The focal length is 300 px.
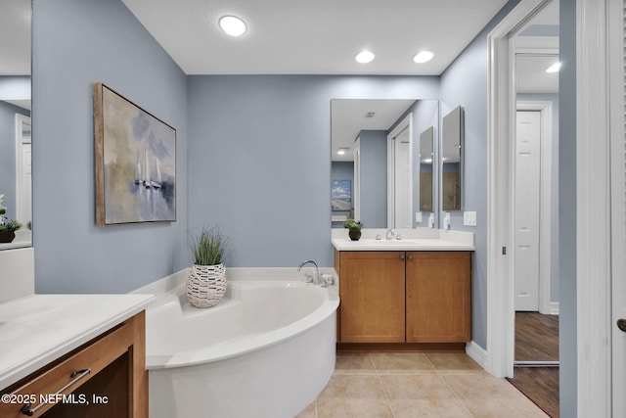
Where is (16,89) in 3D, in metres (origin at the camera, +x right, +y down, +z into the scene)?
(-1.18, -0.47, 1.19)

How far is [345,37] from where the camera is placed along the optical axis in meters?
2.21

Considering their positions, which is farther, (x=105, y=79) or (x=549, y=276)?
(x=549, y=276)

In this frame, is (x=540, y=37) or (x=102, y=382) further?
(x=540, y=37)

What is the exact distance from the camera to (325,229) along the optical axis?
281cm

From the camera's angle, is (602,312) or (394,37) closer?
(602,312)

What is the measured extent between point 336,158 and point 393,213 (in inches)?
29.9

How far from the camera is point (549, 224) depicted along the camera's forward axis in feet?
10.6

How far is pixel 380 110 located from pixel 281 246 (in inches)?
62.2

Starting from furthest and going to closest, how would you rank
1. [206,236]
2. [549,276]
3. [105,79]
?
1. [549,276]
2. [206,236]
3. [105,79]

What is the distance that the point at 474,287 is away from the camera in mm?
2301

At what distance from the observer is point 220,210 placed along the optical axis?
9.12ft

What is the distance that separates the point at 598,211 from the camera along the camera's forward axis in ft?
3.98

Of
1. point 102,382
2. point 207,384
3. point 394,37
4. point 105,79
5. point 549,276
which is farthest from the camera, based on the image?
point 549,276

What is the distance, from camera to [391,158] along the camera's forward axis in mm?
2861

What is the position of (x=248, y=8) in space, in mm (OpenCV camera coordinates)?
(-406, -1270, 1897)

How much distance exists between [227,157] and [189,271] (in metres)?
1.11

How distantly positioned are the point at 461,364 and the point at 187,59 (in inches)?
128

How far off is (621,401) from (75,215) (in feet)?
8.14

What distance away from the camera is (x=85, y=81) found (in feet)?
5.10

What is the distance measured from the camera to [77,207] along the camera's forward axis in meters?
1.51

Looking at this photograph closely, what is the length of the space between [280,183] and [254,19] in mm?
1303

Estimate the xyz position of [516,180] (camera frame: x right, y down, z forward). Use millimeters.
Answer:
(2240, -312, 3291)
